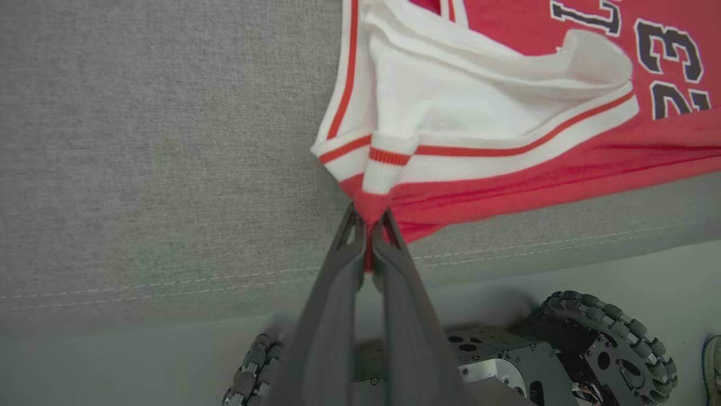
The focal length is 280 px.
camera range to pixel <459, 253> = 7 inches
depth to pixel <551, 351> = 17 inches
depth reading for pixel <194, 201> = 5 inches
range to pixel <69, 162> = 4 inches
viewer distance to pixel <326, 209> = 6 inches
pixel <139, 303>/pixel <621, 376> farther from lens = pixel <621, 376>
direct distance pixel <459, 253>–pixel <621, 376> = 19 inches
Euclidean pixel <551, 351>–pixel <194, 201> = 21 inches
